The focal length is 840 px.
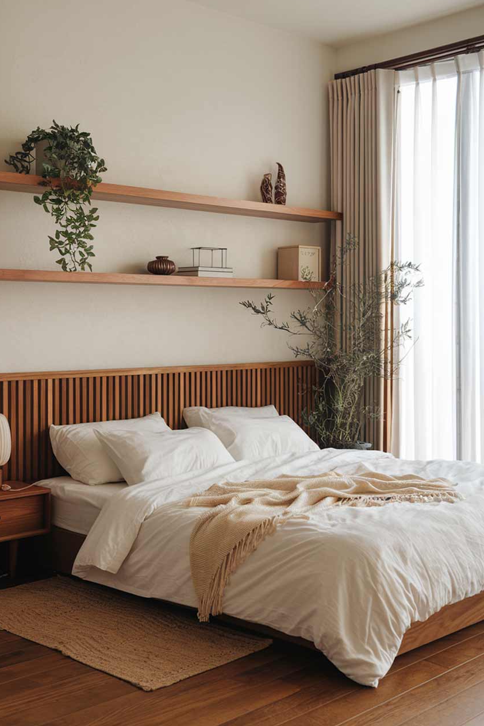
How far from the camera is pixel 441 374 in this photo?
5181 mm

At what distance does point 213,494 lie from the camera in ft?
11.9

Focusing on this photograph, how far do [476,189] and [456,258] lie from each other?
420mm

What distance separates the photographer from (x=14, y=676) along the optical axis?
113 inches

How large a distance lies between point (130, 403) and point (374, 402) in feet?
5.71

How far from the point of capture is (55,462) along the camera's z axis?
4.33m

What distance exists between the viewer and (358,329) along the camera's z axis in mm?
5394

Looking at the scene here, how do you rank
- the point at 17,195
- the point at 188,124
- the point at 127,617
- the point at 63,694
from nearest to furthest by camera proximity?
the point at 63,694 < the point at 127,617 < the point at 17,195 < the point at 188,124

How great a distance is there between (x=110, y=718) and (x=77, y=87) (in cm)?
315

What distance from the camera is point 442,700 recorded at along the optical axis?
8.84 feet

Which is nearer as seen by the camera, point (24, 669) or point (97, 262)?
point (24, 669)

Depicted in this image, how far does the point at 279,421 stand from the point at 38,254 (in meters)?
1.68

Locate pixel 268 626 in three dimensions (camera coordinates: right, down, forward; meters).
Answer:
(0.09, 0.95, 3.05)

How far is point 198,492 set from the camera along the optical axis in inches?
146

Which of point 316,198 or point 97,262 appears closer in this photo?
point 97,262

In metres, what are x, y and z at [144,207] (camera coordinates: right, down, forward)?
(-0.55, -0.88, 4.71)

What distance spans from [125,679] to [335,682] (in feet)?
2.31

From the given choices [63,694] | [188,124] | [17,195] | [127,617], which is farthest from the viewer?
[188,124]

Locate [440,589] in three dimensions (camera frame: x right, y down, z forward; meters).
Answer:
(0.70, 0.80, 2.98)

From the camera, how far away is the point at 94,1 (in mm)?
4435

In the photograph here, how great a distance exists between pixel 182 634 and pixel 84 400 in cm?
157

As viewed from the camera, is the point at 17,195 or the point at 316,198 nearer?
the point at 17,195

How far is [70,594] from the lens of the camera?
12.3 ft
